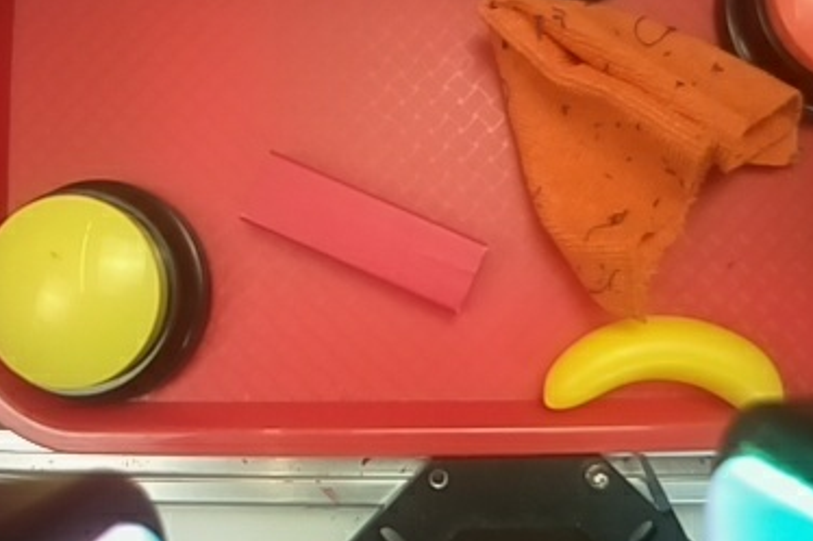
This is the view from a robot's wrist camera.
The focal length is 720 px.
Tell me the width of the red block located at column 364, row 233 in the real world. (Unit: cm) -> 2.7 centimeters
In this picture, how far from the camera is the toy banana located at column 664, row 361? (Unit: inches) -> 10.4 inches
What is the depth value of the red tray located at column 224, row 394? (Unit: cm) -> 28.1 centimeters
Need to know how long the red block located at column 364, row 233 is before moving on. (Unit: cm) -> 9.1 centimeters
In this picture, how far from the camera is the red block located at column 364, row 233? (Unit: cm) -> 27.1 centimeters
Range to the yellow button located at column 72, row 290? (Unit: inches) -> 9.7 inches
